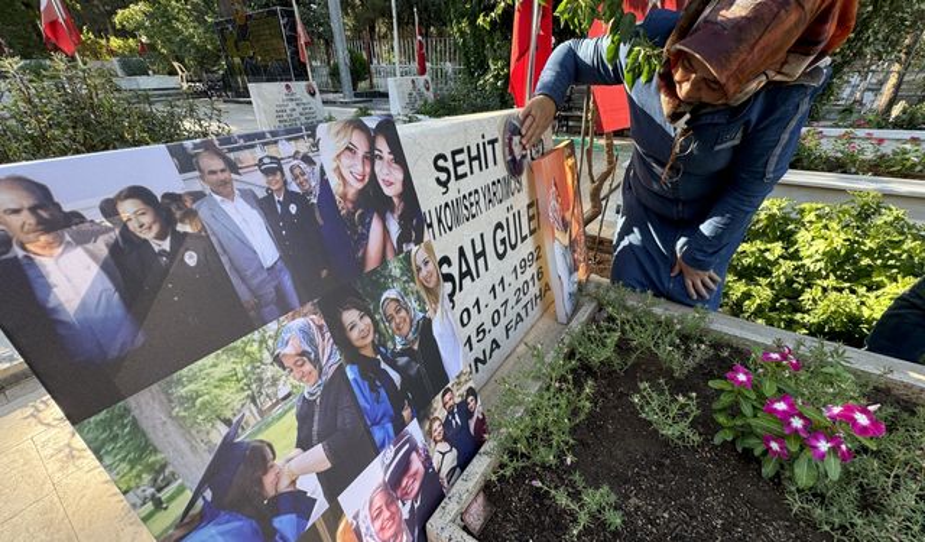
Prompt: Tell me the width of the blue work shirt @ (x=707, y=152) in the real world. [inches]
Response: About 23.2 in across.

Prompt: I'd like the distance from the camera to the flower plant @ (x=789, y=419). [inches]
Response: Roughly 34.2 in from the viewpoint.

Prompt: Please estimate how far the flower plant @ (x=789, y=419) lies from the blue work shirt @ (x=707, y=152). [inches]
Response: That's roughly 22.0 in.

